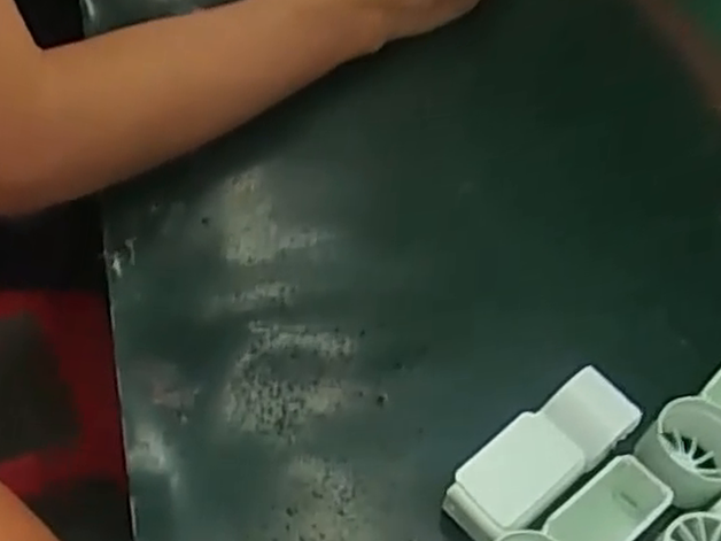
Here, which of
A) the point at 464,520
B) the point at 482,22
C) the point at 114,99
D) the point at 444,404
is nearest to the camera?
the point at 464,520

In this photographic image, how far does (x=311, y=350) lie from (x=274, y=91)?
197mm

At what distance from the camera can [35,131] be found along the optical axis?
43.6 cm

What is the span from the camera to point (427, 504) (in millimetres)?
374

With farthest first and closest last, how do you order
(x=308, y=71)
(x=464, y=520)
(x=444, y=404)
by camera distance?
(x=308, y=71), (x=444, y=404), (x=464, y=520)

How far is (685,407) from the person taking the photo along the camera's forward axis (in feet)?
1.278

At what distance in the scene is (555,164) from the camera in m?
0.566

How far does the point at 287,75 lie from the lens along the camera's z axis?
53.2 cm

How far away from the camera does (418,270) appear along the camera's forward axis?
1.520ft

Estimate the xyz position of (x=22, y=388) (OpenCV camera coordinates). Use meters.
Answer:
(-0.377, 0.132, 0.876)

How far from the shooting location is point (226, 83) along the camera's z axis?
1.584 ft

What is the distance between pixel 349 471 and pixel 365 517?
23 mm

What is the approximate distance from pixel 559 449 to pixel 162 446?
17.8cm

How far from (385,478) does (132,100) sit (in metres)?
0.253

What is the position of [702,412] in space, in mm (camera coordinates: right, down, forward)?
(155, 66, 396)

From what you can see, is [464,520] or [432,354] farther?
[432,354]

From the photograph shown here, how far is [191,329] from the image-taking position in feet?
1.366

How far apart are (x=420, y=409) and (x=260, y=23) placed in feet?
0.865

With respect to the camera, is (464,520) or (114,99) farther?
(114,99)

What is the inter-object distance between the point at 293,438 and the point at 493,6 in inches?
14.31

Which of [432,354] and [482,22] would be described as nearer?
[432,354]

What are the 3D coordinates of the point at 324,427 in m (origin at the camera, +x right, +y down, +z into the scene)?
(-0.018, 0.075, 0.390)

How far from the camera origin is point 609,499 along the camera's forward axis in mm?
378
